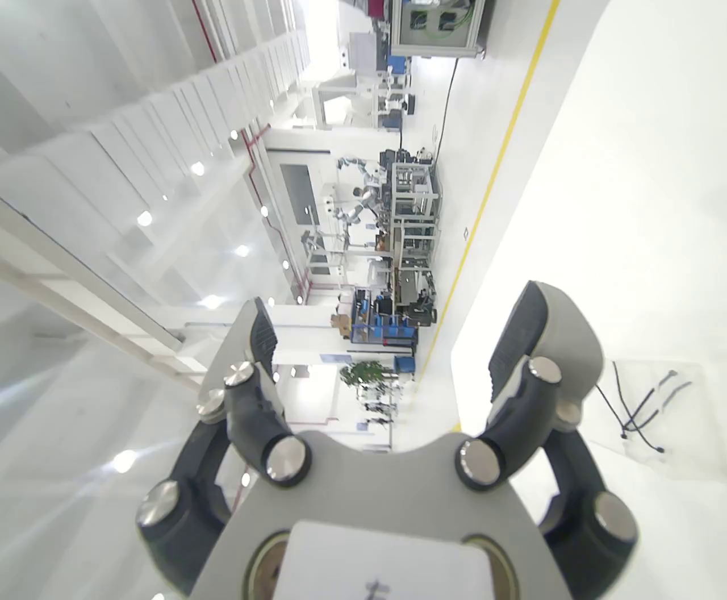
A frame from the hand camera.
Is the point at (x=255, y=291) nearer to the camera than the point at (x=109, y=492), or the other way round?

the point at (x=109, y=492)

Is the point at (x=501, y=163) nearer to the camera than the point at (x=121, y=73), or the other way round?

the point at (x=501, y=163)

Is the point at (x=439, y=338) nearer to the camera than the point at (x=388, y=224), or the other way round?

the point at (x=439, y=338)

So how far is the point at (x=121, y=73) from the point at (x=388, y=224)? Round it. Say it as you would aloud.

three hundred ninety-one centimetres

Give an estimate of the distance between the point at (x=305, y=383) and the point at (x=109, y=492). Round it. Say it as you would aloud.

three hundred ninety-nine centimetres

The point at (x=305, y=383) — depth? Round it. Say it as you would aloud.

seven hundred twenty-seven centimetres

